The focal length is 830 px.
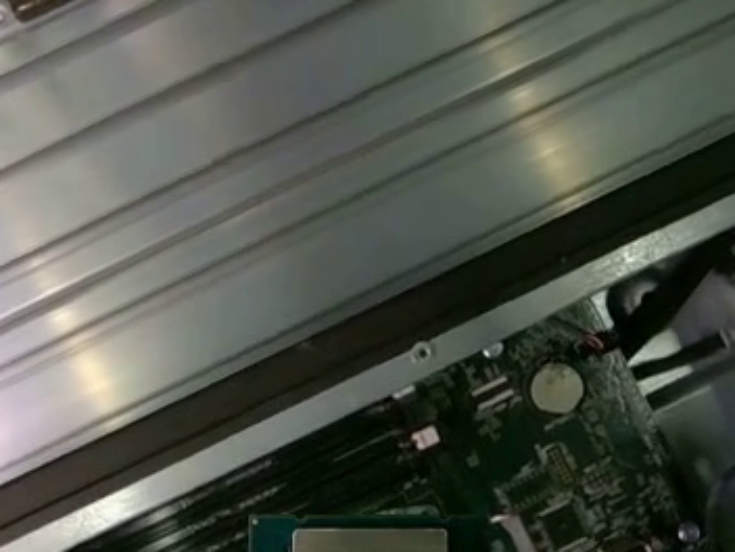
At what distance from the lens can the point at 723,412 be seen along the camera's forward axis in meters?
0.343

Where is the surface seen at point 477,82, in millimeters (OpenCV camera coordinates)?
(48, -86, 372)

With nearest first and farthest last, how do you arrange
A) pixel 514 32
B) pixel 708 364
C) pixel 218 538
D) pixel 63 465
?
pixel 63 465, pixel 218 538, pixel 708 364, pixel 514 32

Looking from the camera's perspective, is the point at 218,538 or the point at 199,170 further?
the point at 199,170

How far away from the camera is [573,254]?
183mm

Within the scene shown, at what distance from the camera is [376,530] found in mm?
161

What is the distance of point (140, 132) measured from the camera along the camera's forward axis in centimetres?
36.4

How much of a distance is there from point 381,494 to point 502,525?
0.156 ft

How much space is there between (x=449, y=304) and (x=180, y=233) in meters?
0.208

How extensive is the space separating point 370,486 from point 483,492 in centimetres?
4.4

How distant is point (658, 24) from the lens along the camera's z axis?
37.8cm

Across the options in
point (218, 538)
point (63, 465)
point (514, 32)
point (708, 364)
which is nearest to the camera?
point (63, 465)

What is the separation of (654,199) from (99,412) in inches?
10.16

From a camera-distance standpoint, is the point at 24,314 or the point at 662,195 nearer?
the point at 662,195

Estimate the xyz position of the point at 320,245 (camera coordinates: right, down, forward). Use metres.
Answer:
(-0.021, -0.013, 0.364)

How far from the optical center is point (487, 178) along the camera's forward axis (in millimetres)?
369

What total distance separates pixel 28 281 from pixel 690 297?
28.4 cm

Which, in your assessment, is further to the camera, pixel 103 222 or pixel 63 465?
pixel 103 222

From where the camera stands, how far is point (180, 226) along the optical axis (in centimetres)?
36.2

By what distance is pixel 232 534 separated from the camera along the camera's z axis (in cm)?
31.5

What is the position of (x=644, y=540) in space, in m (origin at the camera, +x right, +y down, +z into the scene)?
(0.103, 0.099, 0.317)

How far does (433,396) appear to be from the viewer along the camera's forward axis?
32.6 cm

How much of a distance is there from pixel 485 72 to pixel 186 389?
0.193 m
